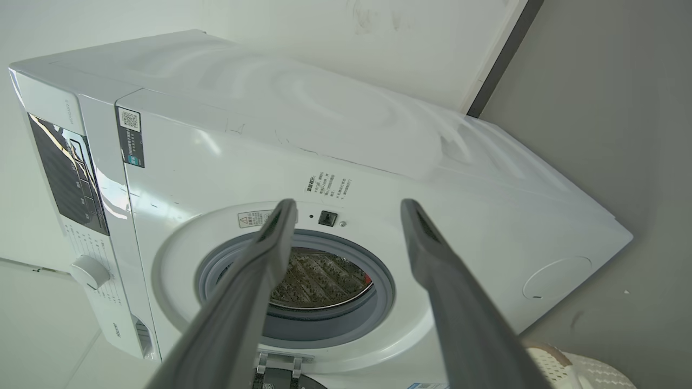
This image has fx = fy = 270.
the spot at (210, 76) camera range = 0.386 m
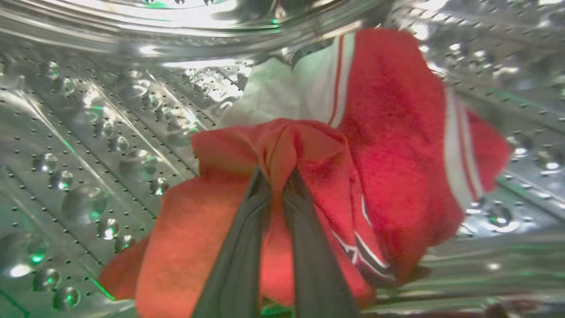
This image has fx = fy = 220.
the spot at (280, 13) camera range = 0.233 m
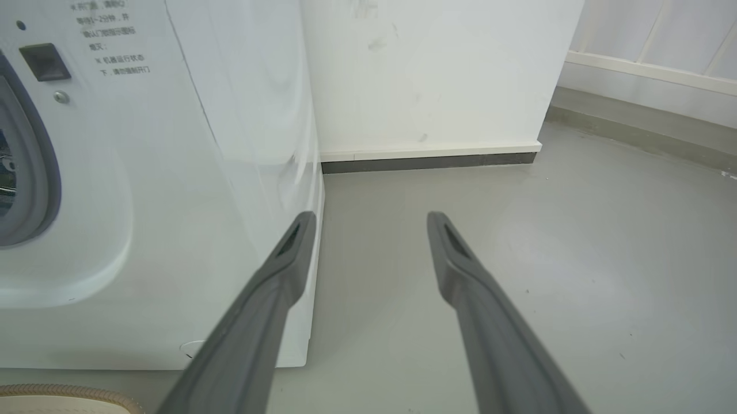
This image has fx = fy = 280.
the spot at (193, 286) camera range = 0.296 m
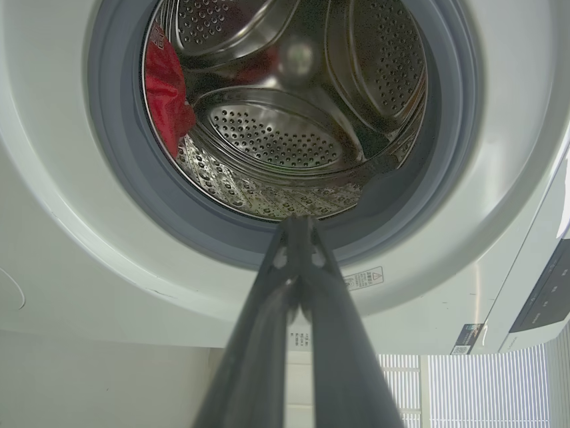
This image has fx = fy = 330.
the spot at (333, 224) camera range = 0.414 m
